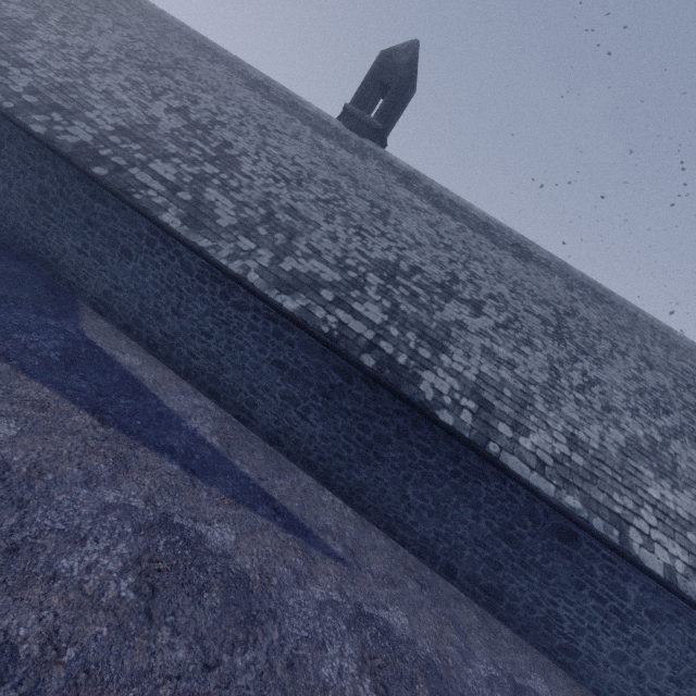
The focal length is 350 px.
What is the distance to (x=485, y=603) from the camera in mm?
7559

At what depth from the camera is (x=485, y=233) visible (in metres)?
12.6

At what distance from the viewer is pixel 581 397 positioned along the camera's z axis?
350 inches

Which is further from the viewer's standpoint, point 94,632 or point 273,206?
point 273,206

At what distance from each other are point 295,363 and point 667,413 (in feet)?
33.2

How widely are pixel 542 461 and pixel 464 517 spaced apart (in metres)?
2.04

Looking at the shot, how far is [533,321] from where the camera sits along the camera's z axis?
33.5 ft

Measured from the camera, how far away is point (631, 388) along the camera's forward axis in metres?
9.68

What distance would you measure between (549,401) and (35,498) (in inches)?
381

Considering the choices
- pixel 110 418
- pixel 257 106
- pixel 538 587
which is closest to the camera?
pixel 110 418

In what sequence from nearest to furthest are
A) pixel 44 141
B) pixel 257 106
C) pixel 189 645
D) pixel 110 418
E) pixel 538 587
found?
pixel 189 645 → pixel 110 418 → pixel 538 587 → pixel 44 141 → pixel 257 106

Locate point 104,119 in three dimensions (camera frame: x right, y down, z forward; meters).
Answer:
(-6.68, -6.29, 9.56)

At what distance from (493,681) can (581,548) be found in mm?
3042

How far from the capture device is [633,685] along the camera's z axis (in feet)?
23.4

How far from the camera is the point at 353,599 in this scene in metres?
5.67

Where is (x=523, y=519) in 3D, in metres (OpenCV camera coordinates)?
(3.68, 3.59, 7.30)

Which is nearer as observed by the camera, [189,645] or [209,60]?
[189,645]

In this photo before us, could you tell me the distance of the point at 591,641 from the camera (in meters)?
7.23

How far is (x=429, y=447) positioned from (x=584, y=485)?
133 inches

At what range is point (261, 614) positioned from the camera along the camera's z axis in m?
4.54

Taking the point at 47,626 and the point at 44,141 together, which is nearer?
the point at 47,626

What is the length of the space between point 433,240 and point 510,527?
325 inches

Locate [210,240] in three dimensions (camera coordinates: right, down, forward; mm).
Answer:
(-3240, -2523, 8195)
